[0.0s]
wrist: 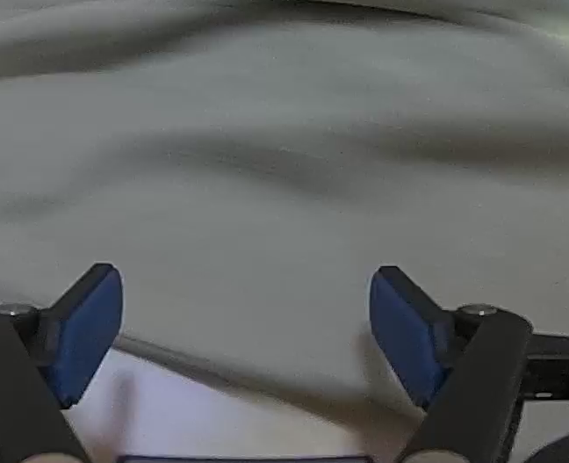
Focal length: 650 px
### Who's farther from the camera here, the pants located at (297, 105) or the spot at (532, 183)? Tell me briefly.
the pants located at (297, 105)

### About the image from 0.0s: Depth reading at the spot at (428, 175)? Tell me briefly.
I'd estimate 21.9 cm.

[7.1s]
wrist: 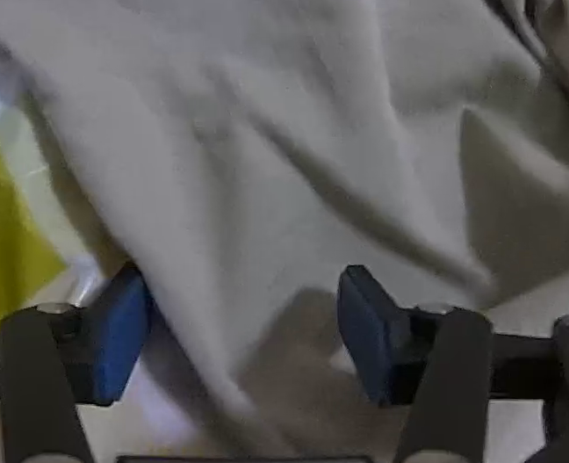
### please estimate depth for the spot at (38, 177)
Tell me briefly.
That's 17.2 cm.

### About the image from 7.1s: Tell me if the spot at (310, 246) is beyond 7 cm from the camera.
Yes

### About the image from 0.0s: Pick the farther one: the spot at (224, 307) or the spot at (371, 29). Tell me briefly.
The spot at (371, 29), I'd say.

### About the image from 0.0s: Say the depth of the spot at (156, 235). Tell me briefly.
Depth: 23.6 cm.

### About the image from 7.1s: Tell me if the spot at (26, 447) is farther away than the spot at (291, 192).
No

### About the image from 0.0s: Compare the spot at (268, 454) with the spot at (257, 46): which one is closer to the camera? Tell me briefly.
That would be the spot at (268, 454).

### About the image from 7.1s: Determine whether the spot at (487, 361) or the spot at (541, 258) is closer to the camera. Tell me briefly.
The spot at (487, 361) is closer to the camera.

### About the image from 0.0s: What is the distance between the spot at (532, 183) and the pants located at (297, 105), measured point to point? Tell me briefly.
It's about 9.4 cm.

